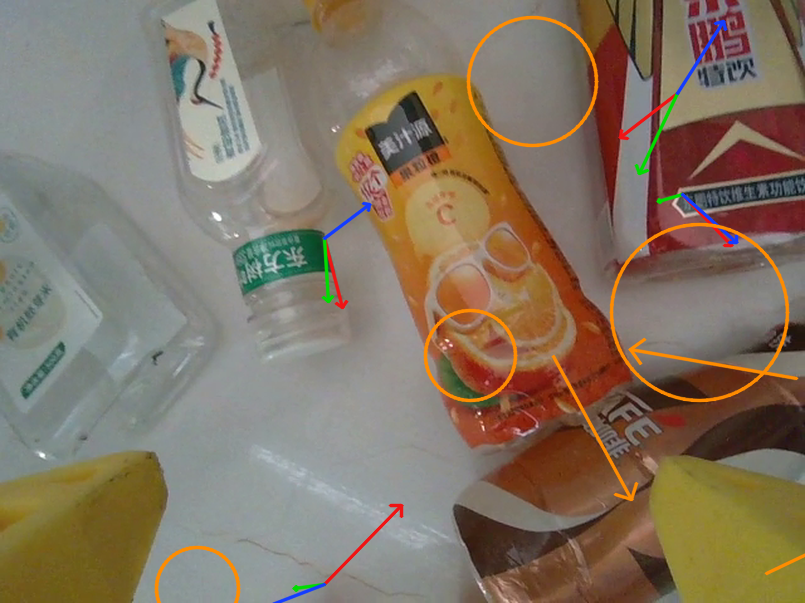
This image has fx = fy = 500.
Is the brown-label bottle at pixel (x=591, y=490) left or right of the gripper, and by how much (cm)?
right by 5.7
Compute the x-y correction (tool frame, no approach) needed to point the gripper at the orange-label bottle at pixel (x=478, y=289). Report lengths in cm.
right by 2.3; up by 0.5
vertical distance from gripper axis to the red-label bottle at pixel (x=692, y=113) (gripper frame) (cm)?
up by 5.7
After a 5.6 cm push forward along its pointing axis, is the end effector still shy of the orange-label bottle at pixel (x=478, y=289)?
yes
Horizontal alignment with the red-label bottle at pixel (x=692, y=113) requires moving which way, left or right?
right
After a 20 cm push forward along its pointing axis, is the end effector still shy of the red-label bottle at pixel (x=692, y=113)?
no
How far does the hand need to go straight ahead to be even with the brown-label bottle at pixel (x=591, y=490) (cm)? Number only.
3.9
